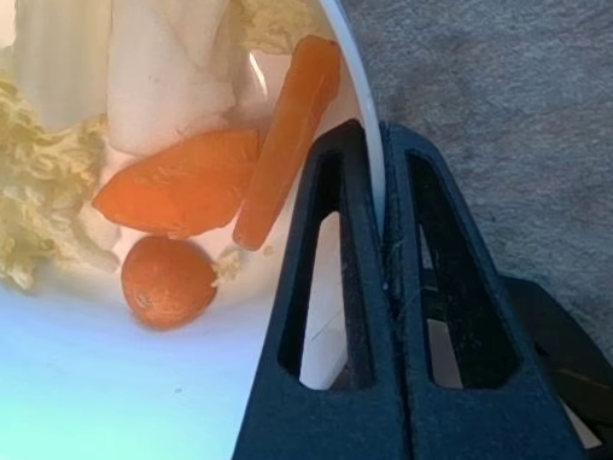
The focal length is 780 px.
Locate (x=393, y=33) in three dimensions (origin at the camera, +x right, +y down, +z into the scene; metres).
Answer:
(0.086, -0.191, 0.745)

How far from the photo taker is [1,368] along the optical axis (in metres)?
0.159

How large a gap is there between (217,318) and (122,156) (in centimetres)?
3.9

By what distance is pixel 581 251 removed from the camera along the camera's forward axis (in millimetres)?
795

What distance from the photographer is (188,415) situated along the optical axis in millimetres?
152

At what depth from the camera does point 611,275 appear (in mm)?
797

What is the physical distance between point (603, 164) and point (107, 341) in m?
0.681

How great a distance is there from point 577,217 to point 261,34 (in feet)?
2.263

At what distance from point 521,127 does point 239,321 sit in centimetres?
64.8

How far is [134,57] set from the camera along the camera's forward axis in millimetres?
151

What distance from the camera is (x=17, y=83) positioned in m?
0.159

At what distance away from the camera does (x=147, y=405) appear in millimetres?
156

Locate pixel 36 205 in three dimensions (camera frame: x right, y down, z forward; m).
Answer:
(-0.057, -0.005, 0.165)

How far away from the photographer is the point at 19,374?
0.159 metres

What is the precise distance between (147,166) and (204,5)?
3.4cm

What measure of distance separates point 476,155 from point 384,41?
146mm

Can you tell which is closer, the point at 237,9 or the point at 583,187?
the point at 237,9

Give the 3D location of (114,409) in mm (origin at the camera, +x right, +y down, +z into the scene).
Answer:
(-38, 35, 156)

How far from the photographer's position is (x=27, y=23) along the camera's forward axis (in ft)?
0.506
